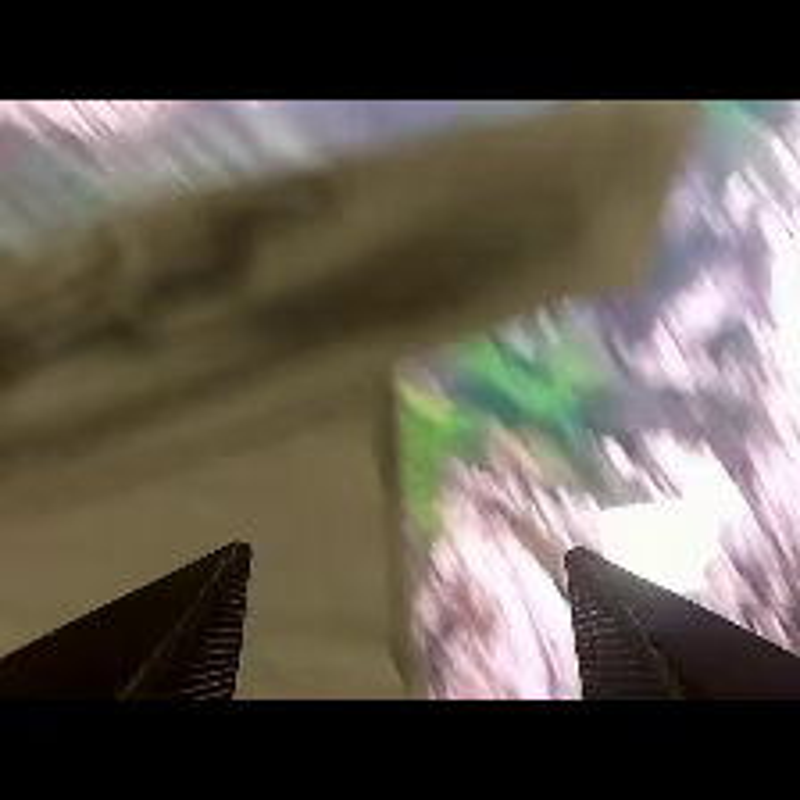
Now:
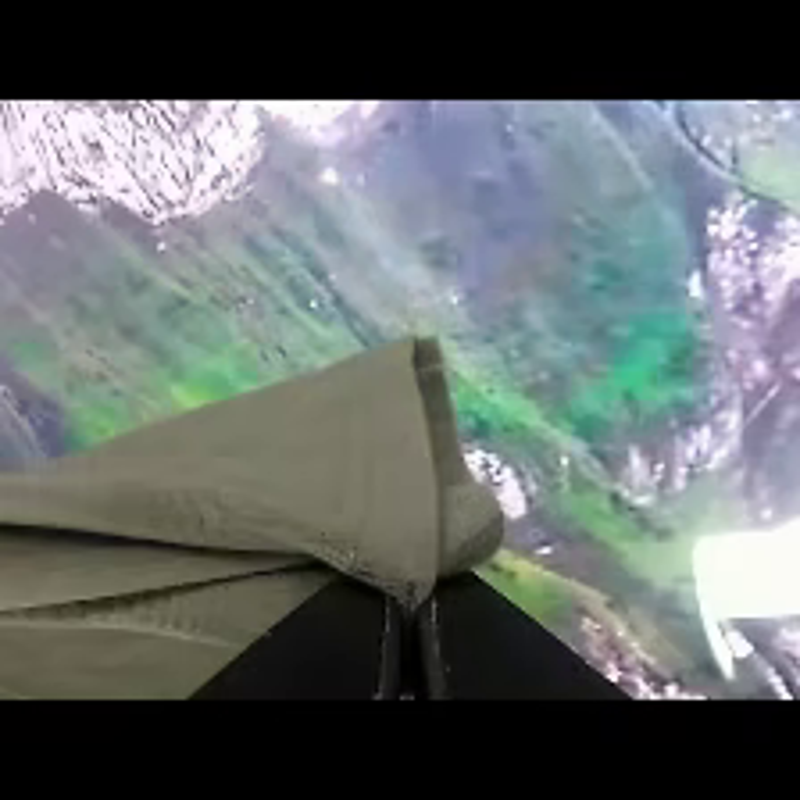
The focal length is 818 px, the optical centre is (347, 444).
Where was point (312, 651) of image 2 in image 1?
on the gripper
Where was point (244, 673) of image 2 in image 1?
on the gripper
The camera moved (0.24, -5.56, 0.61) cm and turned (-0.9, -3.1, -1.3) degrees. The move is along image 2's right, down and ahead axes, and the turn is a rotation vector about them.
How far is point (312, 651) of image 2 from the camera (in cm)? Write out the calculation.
Match in image 1: it moves with the camera, so can't triangulate
Estimated depth ≈ 11.4 cm
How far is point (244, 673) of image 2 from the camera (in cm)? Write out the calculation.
Match in image 1: it moves with the camera, so can't triangulate
Estimated depth ≈ 10.7 cm
